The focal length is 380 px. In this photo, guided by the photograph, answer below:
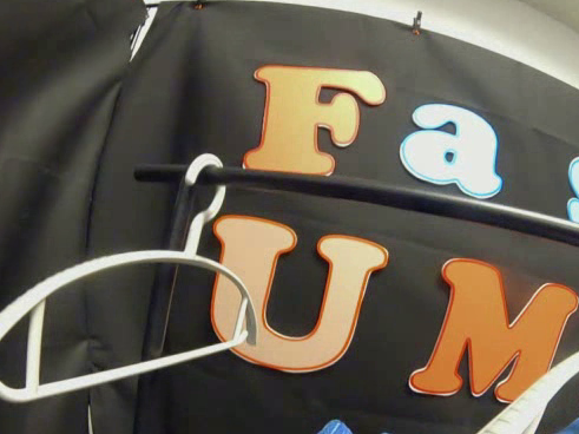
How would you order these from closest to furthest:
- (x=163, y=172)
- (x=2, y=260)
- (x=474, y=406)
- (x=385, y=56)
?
(x=163, y=172) < (x=2, y=260) < (x=474, y=406) < (x=385, y=56)

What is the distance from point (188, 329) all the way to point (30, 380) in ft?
1.971

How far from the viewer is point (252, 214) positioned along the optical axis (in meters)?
0.709

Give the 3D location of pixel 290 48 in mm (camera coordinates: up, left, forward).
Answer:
(453, -5, 803)

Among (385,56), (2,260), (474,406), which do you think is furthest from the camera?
(385,56)

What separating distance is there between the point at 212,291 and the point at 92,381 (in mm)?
537

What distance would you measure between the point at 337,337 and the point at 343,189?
1.577ft

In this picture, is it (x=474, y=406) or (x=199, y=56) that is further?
(x=199, y=56)

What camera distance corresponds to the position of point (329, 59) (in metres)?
0.789

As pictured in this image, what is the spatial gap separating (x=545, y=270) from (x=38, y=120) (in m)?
1.010

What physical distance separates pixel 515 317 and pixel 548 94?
0.643 metres

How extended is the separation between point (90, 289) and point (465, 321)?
2.416 ft

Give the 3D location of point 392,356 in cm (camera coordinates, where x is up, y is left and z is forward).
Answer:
(-28.8, -19.6, 63.8)

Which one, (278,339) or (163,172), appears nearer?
(163,172)

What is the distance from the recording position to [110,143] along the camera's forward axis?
773mm

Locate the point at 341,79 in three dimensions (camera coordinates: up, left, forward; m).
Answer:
(0.345, -0.110, 0.767)

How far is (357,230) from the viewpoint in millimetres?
685

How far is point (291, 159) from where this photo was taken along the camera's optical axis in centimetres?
73.5

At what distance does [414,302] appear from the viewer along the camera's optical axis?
650mm

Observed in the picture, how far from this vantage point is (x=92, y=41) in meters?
0.654

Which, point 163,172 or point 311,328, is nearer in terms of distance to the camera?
point 163,172

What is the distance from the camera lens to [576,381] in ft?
1.882

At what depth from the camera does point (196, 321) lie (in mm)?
708
